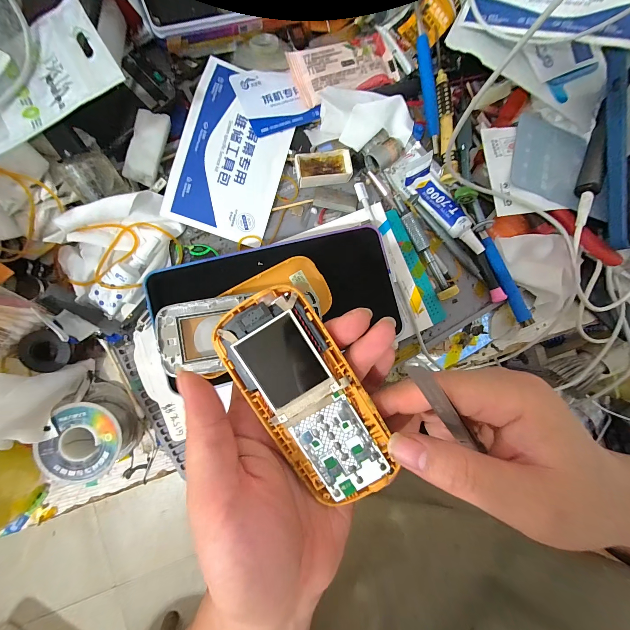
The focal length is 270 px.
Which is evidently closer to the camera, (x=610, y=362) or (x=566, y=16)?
(x=566, y=16)

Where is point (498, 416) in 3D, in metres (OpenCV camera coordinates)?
(0.090, 0.050, 0.130)

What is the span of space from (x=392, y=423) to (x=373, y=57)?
306mm

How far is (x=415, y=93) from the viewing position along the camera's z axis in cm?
25.1

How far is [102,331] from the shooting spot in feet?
0.666

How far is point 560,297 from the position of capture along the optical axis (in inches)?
9.73

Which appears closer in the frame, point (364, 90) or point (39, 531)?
point (364, 90)

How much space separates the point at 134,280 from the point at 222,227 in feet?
0.260

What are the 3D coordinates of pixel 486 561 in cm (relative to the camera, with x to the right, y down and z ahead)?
(13.9, 20.1, 21.6)

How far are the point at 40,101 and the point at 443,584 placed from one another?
0.446 meters

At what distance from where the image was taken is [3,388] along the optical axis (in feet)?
0.549

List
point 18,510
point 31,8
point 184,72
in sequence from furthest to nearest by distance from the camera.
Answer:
point 184,72 > point 18,510 > point 31,8

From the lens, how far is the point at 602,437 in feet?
2.183

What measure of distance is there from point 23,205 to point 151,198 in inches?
3.40

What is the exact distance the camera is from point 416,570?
0.731 ft

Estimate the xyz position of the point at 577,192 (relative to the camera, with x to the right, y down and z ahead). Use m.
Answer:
(0.234, -0.109, 0.236)

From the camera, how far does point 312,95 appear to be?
0.753 feet

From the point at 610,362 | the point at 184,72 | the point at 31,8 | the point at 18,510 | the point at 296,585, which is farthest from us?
the point at 610,362

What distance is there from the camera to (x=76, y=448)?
18.2 centimetres

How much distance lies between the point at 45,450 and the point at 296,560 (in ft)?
0.598

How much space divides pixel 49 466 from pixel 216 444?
14.9 centimetres

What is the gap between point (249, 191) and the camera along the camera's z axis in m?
0.226

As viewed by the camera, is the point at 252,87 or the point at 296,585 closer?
the point at 296,585
